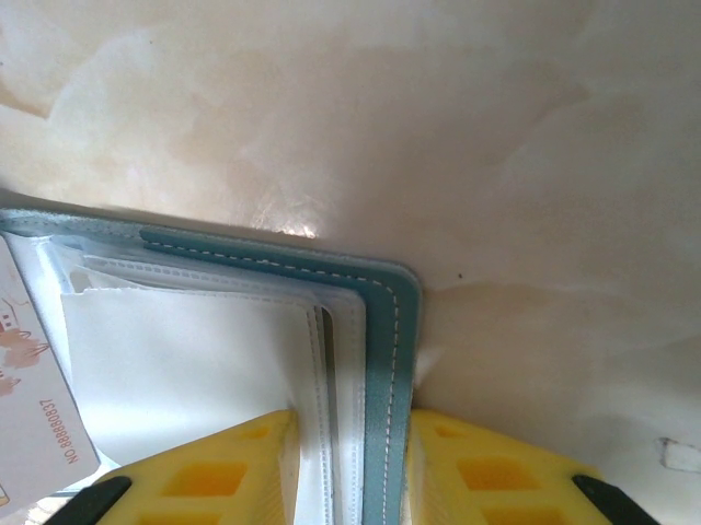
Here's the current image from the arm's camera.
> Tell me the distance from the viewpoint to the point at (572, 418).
7.9cm
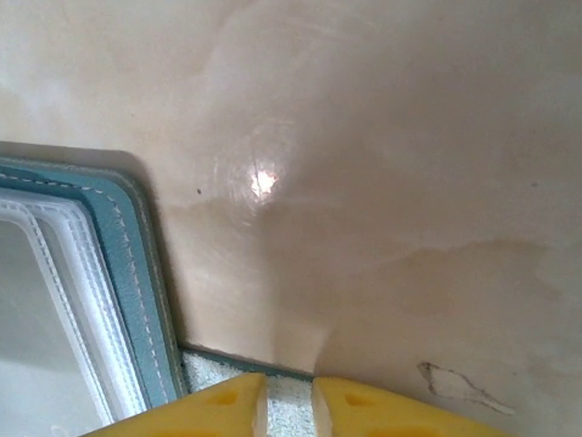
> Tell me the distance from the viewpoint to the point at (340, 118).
6.3cm
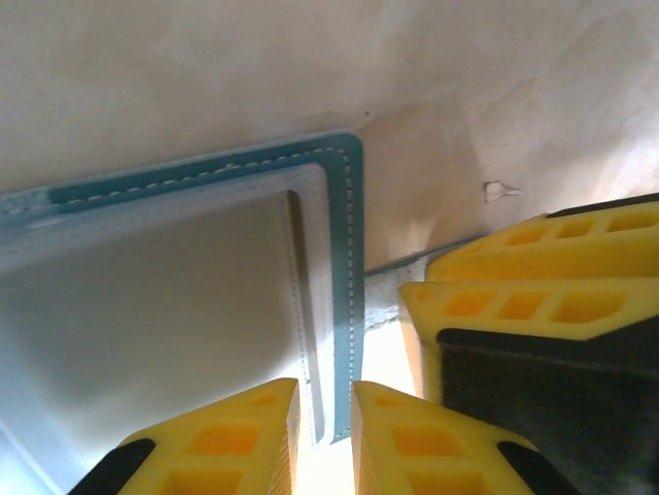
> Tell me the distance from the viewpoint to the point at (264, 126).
7.8cm
